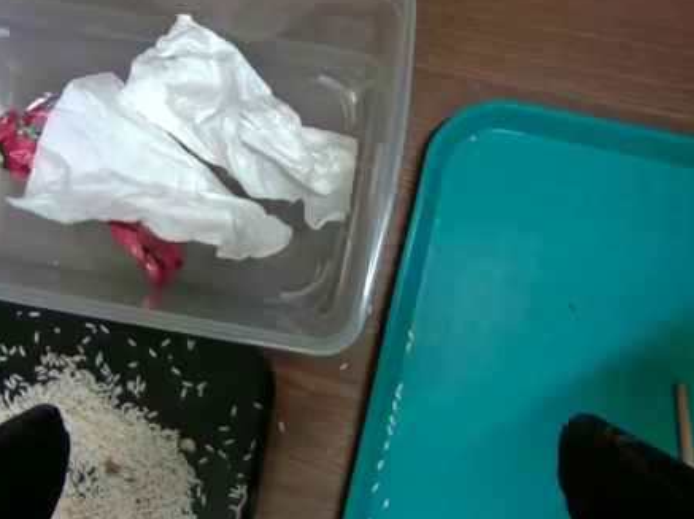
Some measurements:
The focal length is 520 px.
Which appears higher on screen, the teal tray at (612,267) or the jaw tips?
the teal tray at (612,267)

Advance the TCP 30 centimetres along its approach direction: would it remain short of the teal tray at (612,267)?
nope

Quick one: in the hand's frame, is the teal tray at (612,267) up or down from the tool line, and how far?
down: 7.9 centimetres

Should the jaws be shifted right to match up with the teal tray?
yep

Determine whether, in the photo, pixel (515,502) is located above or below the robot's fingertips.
below

